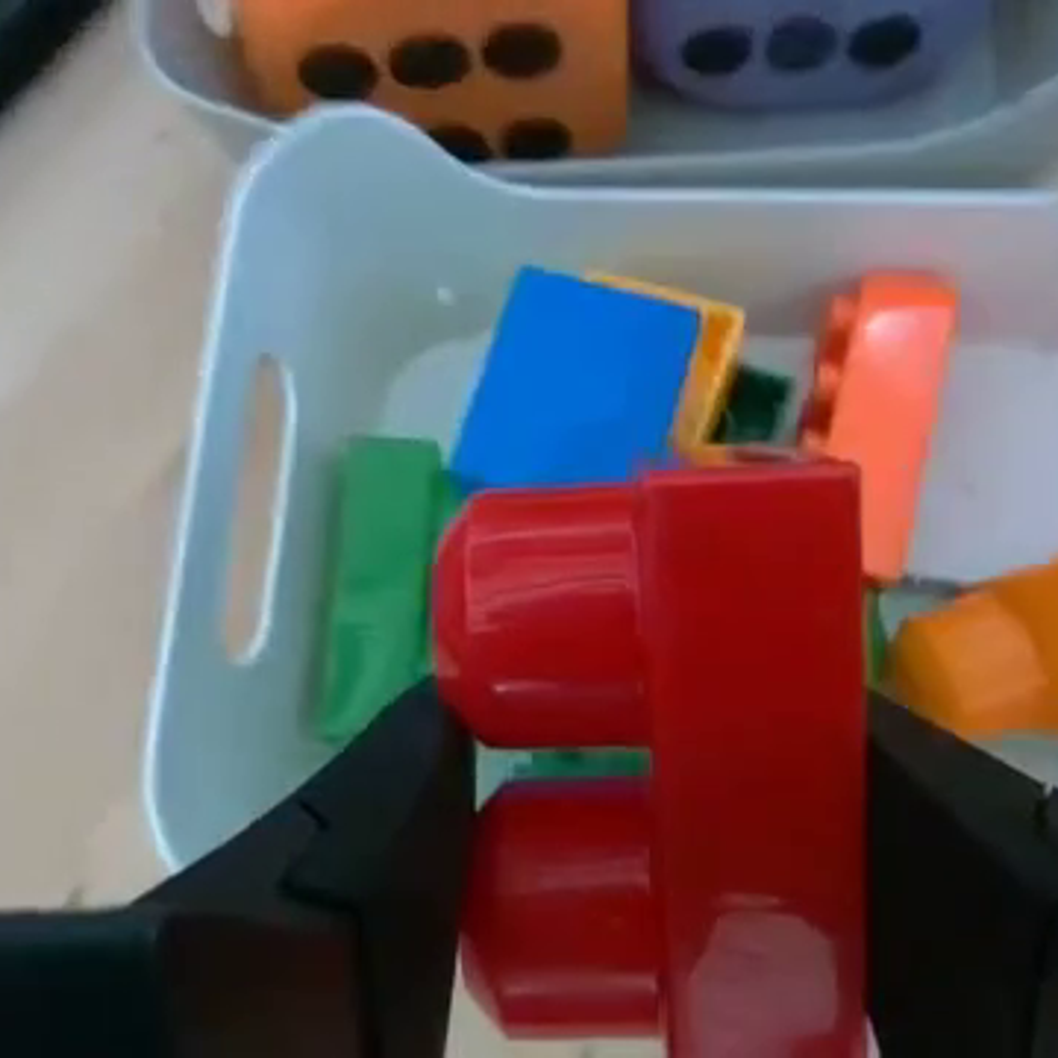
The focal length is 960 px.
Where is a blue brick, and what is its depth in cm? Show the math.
Pixel: (595, 342)
Opposite edges: (484, 372), (672, 421)
Size in the image = √((672 - 484)² + (421 - 372)²) = 194 px
Real size ≈ 3.6 cm
Distance = focal length · real size / size in the image = 960 · 3.6 / 194 = 17.8 cm
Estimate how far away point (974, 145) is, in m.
0.177
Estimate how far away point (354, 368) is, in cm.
21.2
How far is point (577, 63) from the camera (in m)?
0.196
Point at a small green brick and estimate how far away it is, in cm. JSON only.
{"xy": [392, 480], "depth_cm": 19.7}
